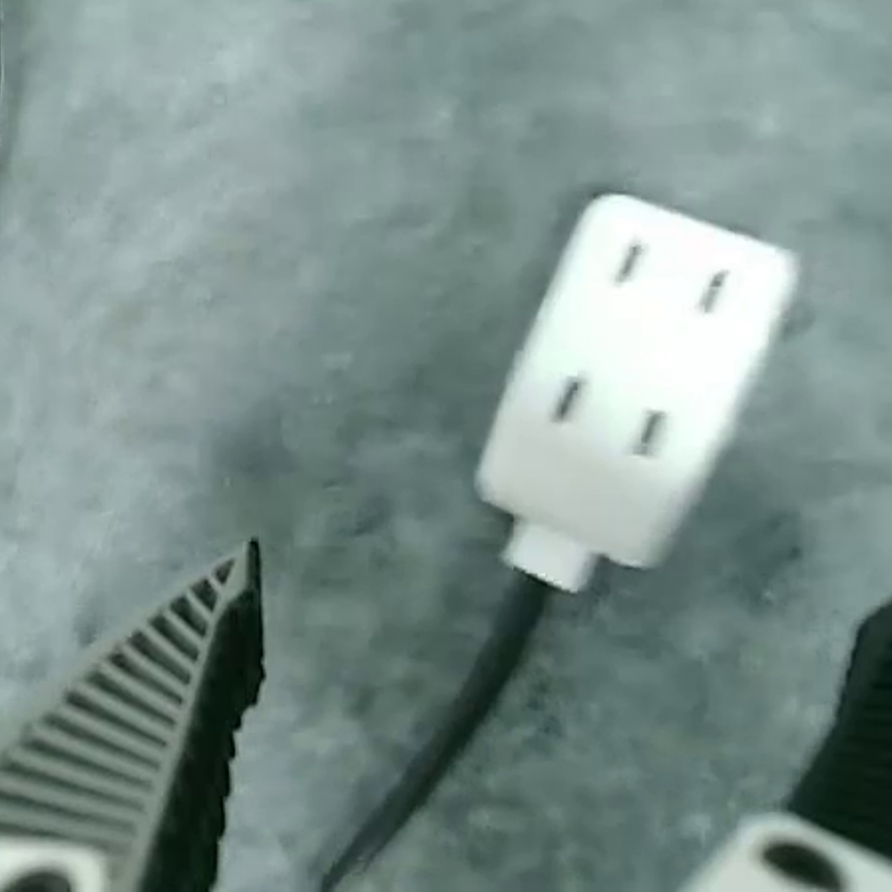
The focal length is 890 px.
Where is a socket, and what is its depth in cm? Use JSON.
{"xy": [634, 385], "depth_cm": 12.9}
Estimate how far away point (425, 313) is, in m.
0.159
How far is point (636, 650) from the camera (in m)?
0.142
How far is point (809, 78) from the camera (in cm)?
14.9
